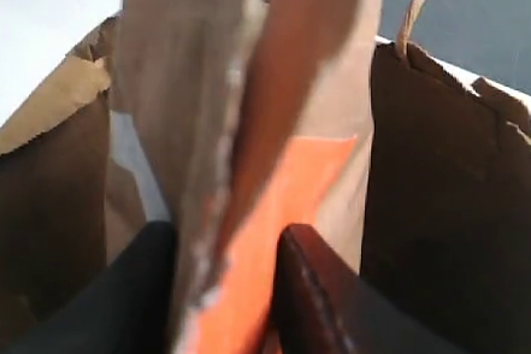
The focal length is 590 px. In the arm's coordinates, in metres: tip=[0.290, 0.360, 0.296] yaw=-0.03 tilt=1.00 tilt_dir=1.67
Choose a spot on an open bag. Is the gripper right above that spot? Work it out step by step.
Open bag: pixel (462, 190)
Where the gripper would land: (227, 297)
Error right in the image ≈ 0.072 m
Error up in the image ≈ 0.065 m
Image right, in the arm's axes = (cos(yaw), sin(yaw)) = (cos(-0.03), sin(-0.03)) = (1.000, -0.030)
Image up, in the arm's axes = (-sin(yaw), cos(yaw)) = (0.030, 1.000)
Move = error right × image right + error up × image up = 0.072 × (1.000, -0.030) + 0.065 × (0.030, 1.000) = (0.074, 0.063) m
New position = tip + move = (0.290, 0.360) + (0.074, 0.063) = (0.364, 0.423) m
Distance to move = √(0.074² + 0.063²) = 0.097 m
Lined up (within 0.02 m)? 0.097 ≥ 0.02, so no
